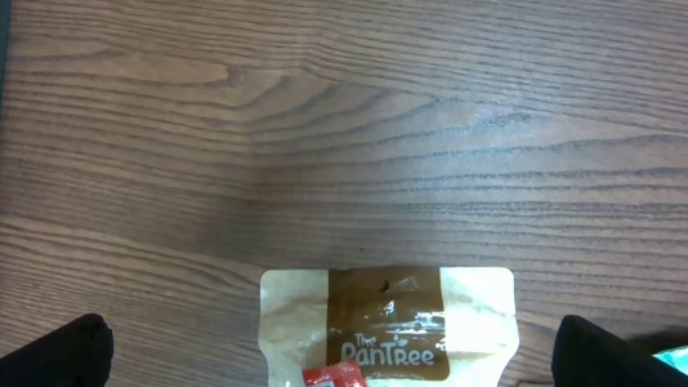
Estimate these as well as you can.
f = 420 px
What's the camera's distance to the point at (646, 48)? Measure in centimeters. 24.5 cm.
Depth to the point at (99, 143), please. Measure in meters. 0.272 m.
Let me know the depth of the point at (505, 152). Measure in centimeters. 25.5 cm.
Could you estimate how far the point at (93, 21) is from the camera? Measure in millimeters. 267 mm.
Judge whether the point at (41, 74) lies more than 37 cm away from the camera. No.
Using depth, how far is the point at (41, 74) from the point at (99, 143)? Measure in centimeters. 6.3 cm.
